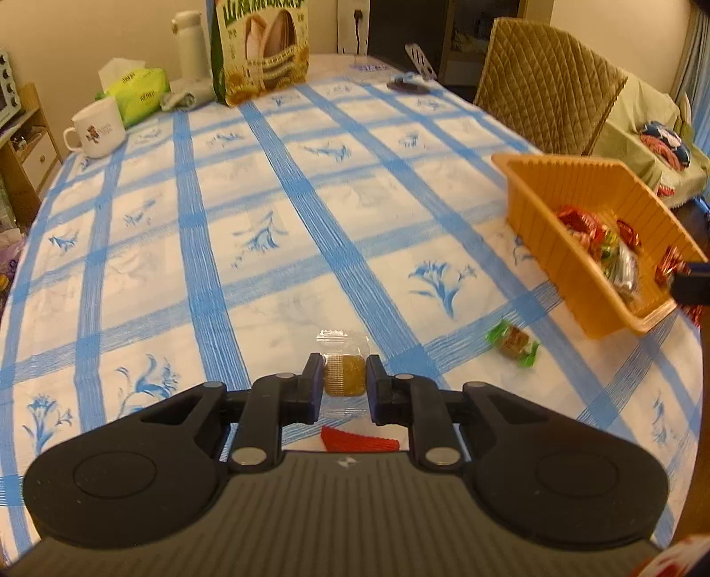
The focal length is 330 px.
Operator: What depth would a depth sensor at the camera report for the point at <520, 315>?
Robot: 24.7 cm
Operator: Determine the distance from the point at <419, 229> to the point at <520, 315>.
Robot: 12.3 cm
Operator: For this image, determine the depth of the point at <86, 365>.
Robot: 20.2 cm
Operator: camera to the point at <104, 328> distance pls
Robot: 22.5 cm
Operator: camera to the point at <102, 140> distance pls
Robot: 39.1 cm
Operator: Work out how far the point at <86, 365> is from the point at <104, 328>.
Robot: 3.7 cm
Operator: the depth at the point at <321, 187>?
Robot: 34.3 cm
